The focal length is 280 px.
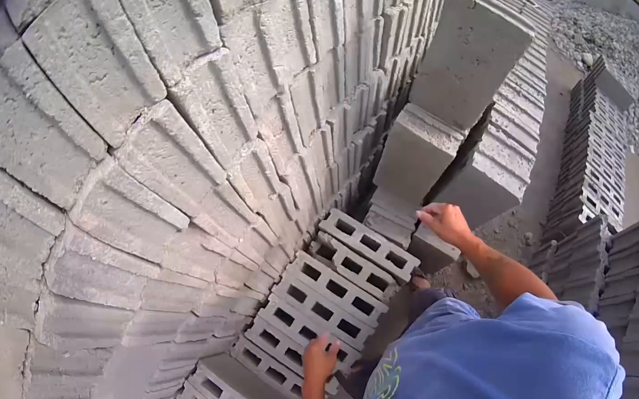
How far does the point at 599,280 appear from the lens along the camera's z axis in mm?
566

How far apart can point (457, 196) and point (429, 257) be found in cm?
56.4

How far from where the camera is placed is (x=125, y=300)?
37.1 centimetres

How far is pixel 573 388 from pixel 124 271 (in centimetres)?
53.4

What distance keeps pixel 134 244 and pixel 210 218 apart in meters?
0.180

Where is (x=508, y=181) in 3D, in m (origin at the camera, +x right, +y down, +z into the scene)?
(0.526, -0.068, 0.654)

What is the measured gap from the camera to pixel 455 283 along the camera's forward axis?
1.215 metres

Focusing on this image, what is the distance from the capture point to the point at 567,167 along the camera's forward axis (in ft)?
4.065

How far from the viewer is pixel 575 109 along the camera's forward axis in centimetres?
150.2

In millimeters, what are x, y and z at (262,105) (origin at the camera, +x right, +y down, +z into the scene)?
(-107, -173, 483)

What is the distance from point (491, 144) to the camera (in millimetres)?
707

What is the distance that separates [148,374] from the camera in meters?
0.505

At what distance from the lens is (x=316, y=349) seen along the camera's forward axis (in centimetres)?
55.2

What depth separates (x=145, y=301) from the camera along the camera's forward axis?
1.388ft

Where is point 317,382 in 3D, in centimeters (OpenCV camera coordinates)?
(-1.5, 36.8, 47.6)

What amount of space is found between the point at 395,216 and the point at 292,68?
2.385ft
